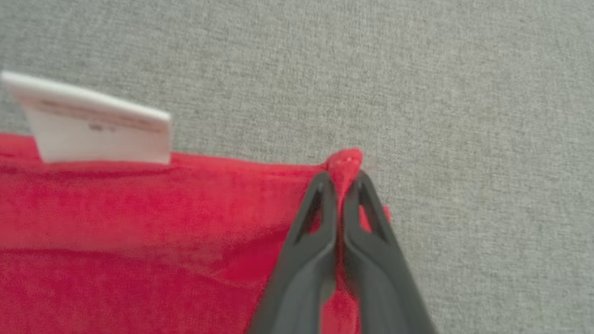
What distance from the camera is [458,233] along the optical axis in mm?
153

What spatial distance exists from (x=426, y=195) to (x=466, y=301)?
41 millimetres

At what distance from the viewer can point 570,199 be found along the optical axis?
169mm

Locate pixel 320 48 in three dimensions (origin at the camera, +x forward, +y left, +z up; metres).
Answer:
(0.169, -0.010, 0.051)

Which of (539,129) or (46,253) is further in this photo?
(539,129)

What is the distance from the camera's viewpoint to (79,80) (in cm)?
14.3

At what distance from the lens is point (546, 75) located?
19.2 cm

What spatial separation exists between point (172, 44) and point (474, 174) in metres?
0.132

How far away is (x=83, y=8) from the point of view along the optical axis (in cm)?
15.4

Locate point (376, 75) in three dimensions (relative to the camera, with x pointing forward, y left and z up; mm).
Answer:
(170, -34, 39)

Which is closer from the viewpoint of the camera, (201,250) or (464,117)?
(201,250)

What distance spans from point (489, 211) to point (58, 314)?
0.152m

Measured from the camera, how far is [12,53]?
0.142 metres

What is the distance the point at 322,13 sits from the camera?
0.176 metres

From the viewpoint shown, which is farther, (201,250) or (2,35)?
(2,35)

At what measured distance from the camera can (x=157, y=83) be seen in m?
0.149

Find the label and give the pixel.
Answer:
(89,123)

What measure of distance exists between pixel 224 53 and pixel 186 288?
0.089 meters
